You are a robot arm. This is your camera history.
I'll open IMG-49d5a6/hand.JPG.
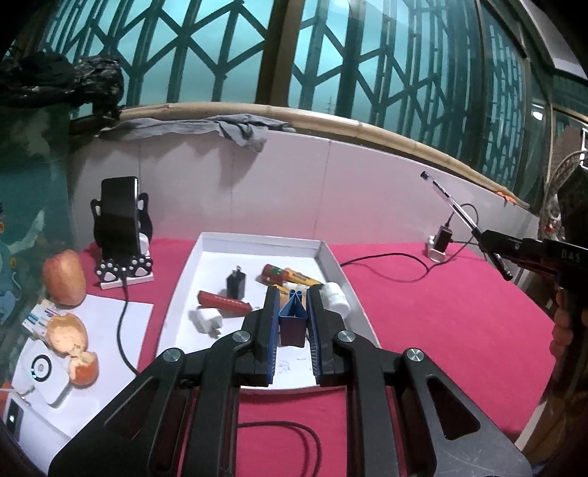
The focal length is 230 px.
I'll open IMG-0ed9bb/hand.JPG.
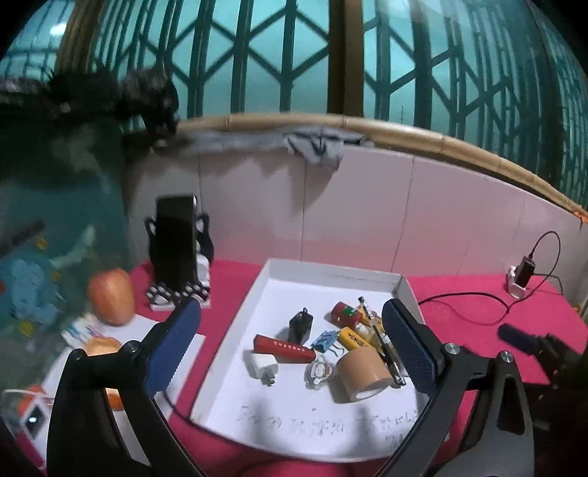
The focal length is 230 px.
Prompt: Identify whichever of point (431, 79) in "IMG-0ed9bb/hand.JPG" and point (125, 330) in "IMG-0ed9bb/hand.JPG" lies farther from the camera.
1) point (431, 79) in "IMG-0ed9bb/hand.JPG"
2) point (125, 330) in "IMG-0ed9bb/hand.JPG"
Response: 1

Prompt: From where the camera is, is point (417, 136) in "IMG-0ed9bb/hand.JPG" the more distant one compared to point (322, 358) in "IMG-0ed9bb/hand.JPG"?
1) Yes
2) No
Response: 1

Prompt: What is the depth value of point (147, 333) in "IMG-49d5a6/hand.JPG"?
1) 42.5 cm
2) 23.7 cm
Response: 2

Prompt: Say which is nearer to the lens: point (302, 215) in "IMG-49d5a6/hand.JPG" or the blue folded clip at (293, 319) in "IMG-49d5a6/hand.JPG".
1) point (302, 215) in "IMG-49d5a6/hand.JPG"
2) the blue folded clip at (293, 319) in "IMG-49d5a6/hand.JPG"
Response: 2

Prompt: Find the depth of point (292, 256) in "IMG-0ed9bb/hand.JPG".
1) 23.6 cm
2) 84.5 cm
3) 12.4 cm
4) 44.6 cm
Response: 4

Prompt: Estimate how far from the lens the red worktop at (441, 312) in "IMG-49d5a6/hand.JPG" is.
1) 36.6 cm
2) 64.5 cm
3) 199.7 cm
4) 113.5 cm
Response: 1

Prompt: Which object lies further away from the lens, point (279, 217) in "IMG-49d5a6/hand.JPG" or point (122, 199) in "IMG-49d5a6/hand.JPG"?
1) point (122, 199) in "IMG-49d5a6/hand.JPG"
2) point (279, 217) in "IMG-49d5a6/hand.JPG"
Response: 2

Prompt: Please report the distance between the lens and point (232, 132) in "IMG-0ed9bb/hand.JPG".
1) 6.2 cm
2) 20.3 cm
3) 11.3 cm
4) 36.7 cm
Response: 4

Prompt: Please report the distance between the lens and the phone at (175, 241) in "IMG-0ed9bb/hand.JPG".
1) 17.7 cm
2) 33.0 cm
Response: 2

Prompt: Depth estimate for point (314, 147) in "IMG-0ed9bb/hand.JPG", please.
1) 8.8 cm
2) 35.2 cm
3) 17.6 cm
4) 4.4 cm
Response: 2

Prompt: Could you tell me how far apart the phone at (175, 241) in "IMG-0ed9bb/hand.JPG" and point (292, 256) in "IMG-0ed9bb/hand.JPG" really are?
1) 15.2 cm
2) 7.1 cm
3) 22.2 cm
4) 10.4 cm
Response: 3

